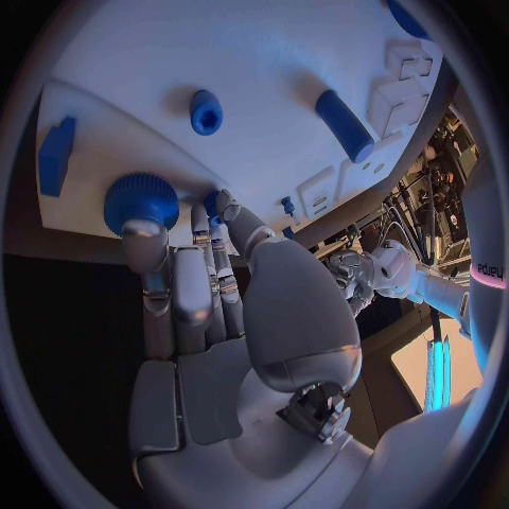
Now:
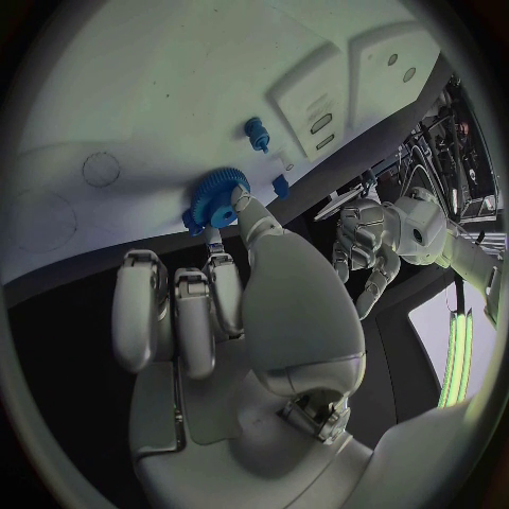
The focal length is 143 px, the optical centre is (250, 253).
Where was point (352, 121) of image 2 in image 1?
[338, 197]
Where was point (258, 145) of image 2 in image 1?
[288, 212]
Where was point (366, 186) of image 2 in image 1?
[351, 238]
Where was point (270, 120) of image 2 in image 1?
[294, 198]
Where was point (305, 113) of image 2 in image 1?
[313, 197]
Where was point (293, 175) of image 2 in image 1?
[297, 228]
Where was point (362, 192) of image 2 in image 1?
[347, 243]
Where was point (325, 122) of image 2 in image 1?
[322, 200]
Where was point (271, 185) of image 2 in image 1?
[282, 232]
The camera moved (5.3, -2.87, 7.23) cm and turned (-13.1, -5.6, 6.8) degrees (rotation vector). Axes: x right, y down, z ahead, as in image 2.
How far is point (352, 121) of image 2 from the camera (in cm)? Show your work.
Same point in image 1: (338, 197)
Lens distortion: too large to triangulate
Estimated depth ~ 11.1 cm
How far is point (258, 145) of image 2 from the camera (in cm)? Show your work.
Same point in image 1: (288, 212)
Lens distortion: too large to triangulate
Estimated depth ~ 8.9 cm
